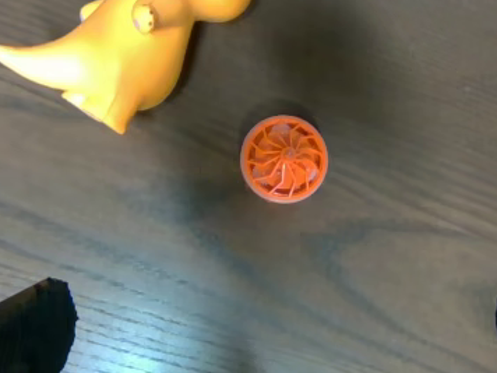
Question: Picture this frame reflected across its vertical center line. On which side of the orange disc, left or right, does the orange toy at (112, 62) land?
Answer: Right.

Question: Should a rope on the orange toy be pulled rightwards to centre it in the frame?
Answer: Yes.

